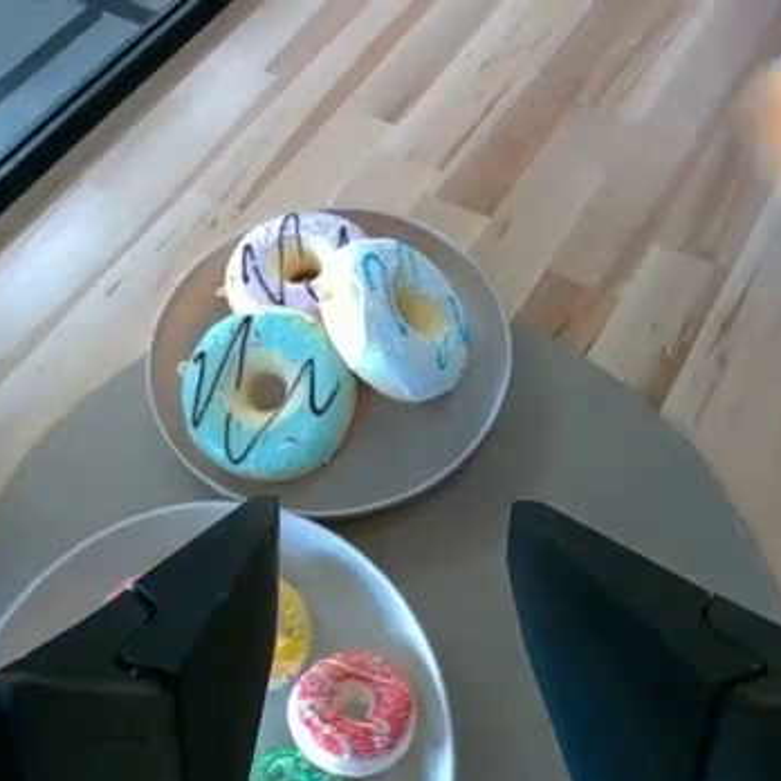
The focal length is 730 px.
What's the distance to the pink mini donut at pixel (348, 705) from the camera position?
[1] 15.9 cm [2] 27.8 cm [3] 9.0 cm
2
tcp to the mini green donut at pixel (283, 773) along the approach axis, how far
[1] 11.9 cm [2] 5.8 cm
1
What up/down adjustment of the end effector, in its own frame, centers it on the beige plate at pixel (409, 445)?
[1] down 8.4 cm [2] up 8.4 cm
1
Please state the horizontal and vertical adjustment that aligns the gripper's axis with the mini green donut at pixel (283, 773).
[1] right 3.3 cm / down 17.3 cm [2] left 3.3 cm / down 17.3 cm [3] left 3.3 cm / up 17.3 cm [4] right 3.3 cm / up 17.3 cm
2
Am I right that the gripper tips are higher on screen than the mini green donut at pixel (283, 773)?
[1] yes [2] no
1
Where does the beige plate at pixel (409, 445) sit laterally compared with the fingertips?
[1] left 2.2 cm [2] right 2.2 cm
2
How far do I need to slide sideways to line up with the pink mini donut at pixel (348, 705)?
Left 0.8 cm
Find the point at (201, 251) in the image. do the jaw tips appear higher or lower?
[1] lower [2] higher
1
